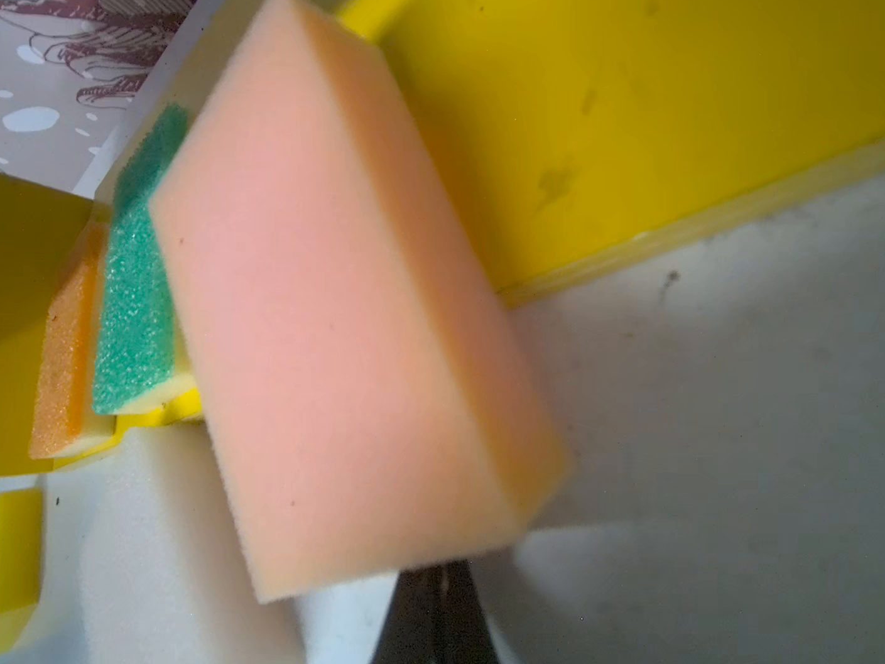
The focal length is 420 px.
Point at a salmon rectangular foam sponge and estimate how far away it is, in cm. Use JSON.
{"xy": [296, 287], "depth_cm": 8.3}
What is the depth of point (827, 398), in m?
0.064
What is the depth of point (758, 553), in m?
0.067
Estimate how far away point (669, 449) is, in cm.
7.6
